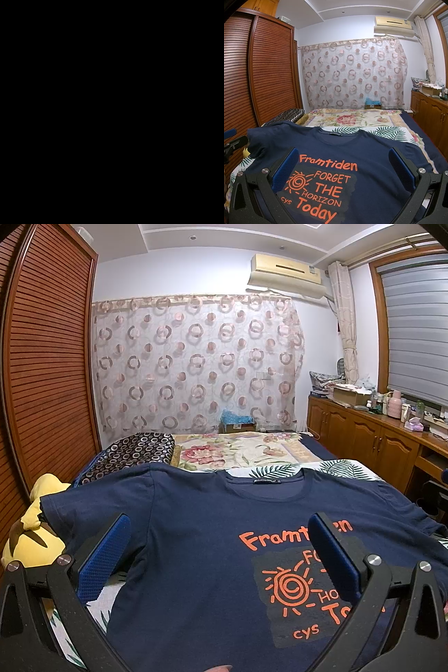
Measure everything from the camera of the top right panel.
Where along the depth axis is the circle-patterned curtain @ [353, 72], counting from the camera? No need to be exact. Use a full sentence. The distance from the camera to the circle-patterned curtain @ [353, 72] is 201 cm.
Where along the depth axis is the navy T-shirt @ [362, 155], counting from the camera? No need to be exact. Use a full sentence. The distance from the camera to the navy T-shirt @ [362, 155] is 30 cm.
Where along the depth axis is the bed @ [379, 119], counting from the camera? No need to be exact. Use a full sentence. The distance from the camera to the bed @ [379, 119] is 118 cm.
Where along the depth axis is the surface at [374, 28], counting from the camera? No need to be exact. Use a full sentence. The distance from the camera to the surface at [374, 28] is 148 cm.
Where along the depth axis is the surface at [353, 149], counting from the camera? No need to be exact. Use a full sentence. The distance from the camera to the surface at [353, 149] is 33 cm.
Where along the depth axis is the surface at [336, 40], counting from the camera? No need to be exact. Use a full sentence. The distance from the camera to the surface at [336, 40] is 188 cm.
